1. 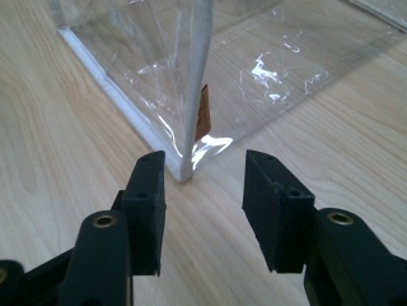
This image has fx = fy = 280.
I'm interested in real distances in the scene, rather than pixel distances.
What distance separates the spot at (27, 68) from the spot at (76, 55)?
44 millimetres
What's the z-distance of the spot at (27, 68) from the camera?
228 millimetres
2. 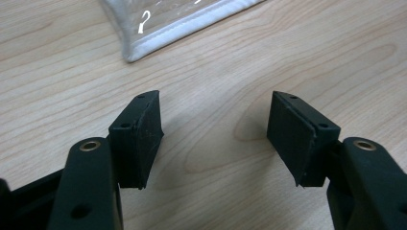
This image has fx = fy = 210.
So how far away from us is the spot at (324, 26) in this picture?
141 millimetres
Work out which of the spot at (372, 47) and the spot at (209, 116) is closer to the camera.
The spot at (209, 116)
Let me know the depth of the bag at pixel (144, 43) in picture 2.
129 millimetres
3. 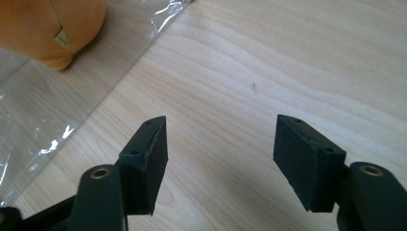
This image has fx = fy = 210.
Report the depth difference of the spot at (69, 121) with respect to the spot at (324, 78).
25 millimetres
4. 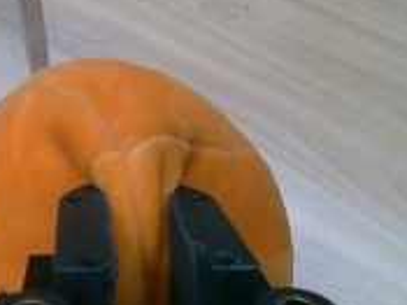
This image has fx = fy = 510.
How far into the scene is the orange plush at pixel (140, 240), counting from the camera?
95 millimetres
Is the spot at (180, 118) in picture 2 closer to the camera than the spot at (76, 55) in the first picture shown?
Yes
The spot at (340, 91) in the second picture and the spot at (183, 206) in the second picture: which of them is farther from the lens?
The spot at (340, 91) in the second picture
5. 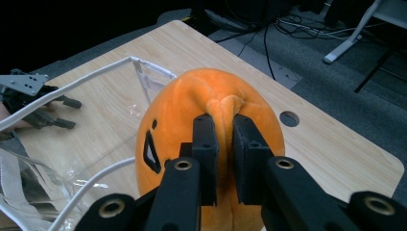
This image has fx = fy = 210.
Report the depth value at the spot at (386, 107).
1396 millimetres
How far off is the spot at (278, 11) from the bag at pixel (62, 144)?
1978 millimetres
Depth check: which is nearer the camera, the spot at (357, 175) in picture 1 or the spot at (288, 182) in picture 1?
The spot at (288, 182) in picture 1
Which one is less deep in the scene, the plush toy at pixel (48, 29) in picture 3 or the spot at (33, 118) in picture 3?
The plush toy at pixel (48, 29) in picture 3
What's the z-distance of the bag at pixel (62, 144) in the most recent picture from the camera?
479 millimetres
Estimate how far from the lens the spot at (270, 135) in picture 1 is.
196 millimetres
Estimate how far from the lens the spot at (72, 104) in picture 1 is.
208 millimetres
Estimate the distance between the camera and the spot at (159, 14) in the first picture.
270 millimetres
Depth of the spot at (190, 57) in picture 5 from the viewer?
658 millimetres
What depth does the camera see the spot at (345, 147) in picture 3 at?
135 millimetres
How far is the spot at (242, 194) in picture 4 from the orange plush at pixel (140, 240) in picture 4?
51 millimetres
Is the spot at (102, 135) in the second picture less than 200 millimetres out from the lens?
Yes
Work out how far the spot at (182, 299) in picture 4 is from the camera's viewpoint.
85 millimetres
